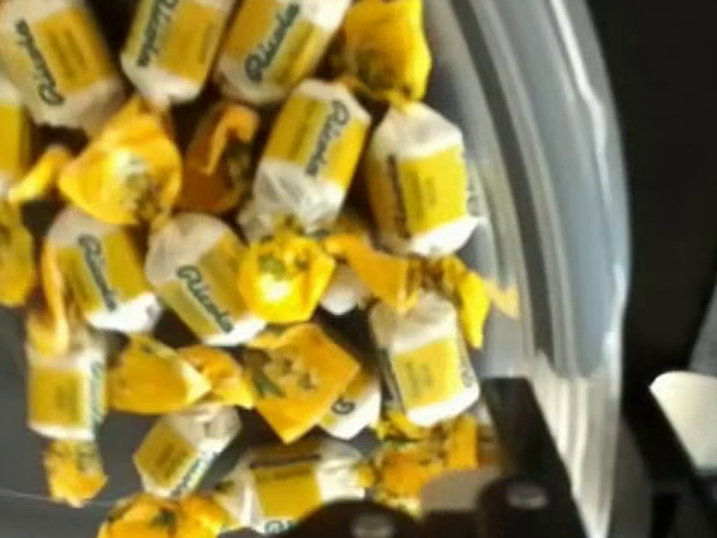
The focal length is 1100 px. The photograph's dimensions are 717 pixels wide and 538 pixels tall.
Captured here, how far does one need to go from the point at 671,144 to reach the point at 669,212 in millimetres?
12

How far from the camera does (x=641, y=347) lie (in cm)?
20.6

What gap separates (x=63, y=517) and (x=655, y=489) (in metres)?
0.13

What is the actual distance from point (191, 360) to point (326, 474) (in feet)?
0.11

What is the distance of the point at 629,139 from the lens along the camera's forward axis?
195 mm

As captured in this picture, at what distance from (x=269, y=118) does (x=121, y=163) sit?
0.082ft

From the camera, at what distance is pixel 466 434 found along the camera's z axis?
19.1 cm

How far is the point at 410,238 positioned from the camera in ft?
0.58

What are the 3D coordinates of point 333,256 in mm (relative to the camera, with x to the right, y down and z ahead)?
(-4, -2, 181)

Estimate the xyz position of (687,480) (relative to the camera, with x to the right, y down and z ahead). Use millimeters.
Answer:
(40, 26, 132)

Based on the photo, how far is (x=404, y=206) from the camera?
6.97 inches

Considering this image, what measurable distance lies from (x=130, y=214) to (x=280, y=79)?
32 mm

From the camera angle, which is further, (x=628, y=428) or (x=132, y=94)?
(x=132, y=94)

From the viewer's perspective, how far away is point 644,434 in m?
0.15

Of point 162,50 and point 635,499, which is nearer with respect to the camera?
point 635,499

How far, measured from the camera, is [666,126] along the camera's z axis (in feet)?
0.64

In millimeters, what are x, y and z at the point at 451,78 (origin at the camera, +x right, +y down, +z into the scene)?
(15, -31, 183)

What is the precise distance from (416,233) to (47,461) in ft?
0.27

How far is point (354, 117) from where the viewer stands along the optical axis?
17.3 centimetres

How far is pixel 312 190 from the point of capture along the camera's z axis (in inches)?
6.82
